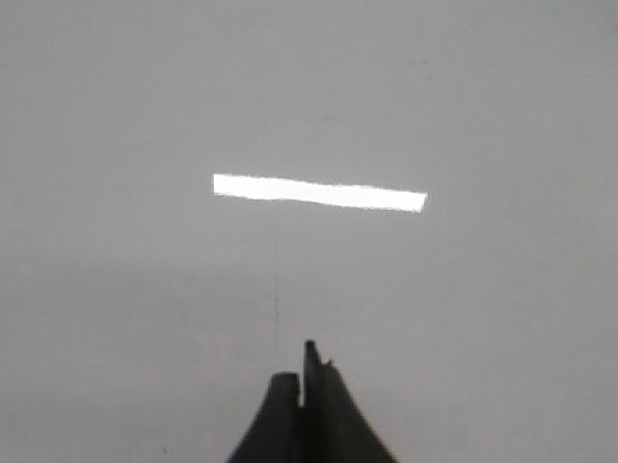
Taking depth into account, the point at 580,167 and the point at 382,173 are 10.0 cm apart.
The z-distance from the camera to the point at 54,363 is 31.0 cm.
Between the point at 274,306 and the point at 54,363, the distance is 11.0 cm.
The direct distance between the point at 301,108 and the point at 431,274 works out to 10.4 cm.
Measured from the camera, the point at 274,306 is 31.4 cm away.
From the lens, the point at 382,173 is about 31.9 cm away.
